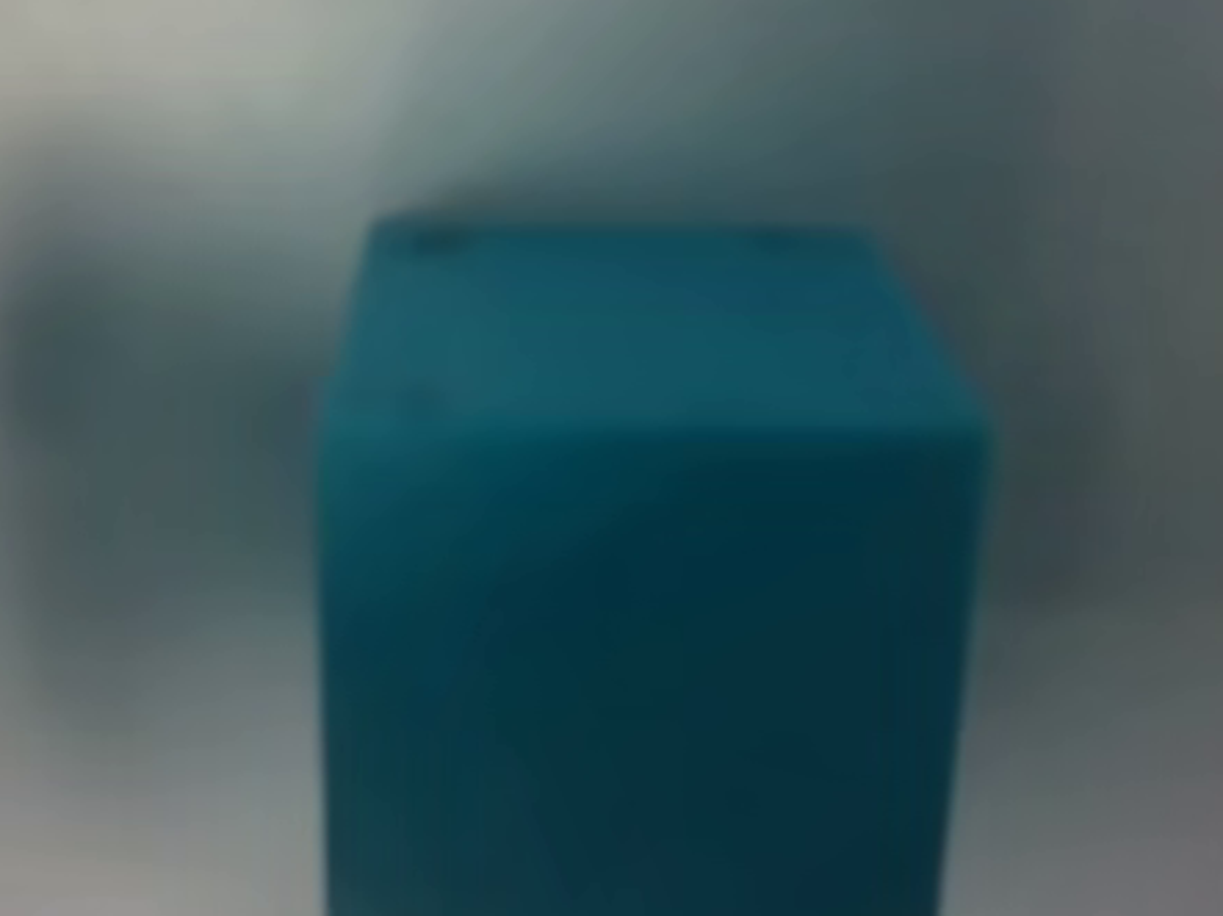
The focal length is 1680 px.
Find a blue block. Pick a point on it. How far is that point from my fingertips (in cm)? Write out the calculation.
Where the fingertips would meet: at (547, 754), depth ≈ 12.0 cm
Blue block: at (651, 477), depth ≈ 10.0 cm
Ahead = object depth − fingertip depth = 10.0 − 12.0 = -2.0 cm
Right of the fingertips ≈ 0.6 cm
Down from the fingertips ≈ -2.1 cm
Total distance = √(ahead² + right² + down²) = √((-2.0)² + 0.6² + (-2.1)²) = 3.0 cm
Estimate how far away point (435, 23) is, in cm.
12.0
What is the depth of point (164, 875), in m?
0.141
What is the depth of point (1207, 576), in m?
0.134
